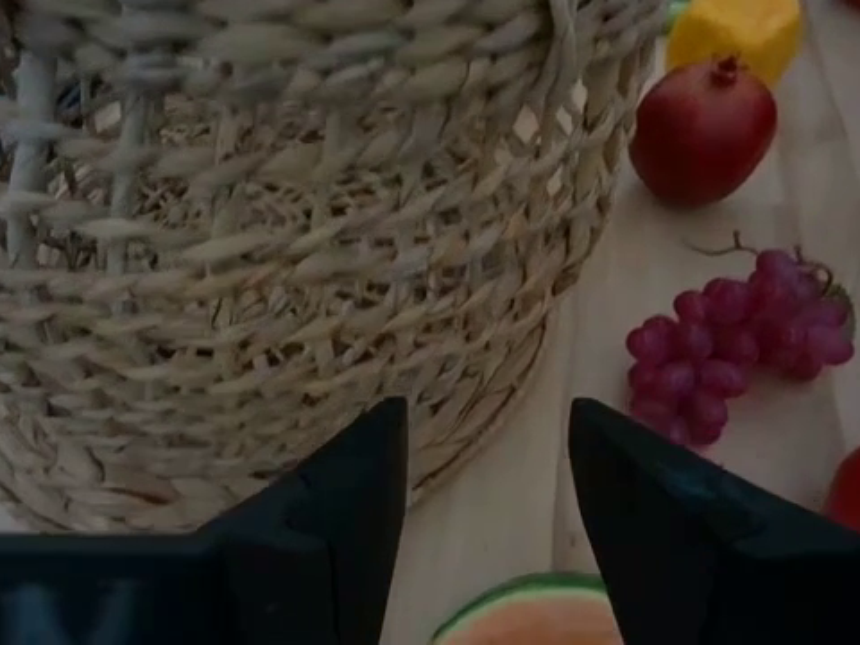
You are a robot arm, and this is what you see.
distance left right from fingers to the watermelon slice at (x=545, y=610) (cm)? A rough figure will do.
right 3
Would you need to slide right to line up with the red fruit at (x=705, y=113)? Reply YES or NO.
YES
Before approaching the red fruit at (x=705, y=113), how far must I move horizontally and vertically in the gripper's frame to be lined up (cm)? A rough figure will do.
right 14; up 6
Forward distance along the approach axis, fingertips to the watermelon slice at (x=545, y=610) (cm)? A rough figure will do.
7
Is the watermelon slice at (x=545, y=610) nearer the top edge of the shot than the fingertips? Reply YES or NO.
NO
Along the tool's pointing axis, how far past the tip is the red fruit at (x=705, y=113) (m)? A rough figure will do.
0.25
